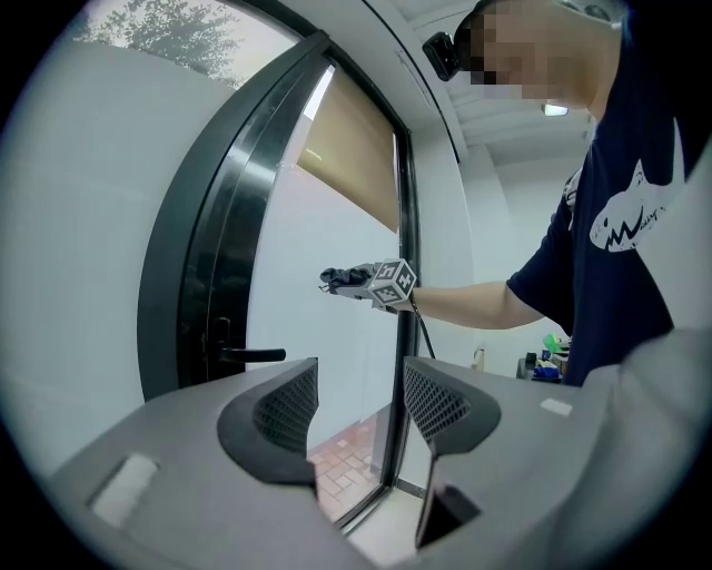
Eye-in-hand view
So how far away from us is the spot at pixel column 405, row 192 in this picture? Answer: 91.7 cm.
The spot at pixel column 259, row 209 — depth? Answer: 31.1 cm.
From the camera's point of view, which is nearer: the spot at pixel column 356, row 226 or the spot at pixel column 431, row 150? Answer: The spot at pixel column 356, row 226.
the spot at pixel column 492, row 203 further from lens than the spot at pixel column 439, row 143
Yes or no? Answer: Yes.
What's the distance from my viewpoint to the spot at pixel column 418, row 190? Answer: 93.8 cm.
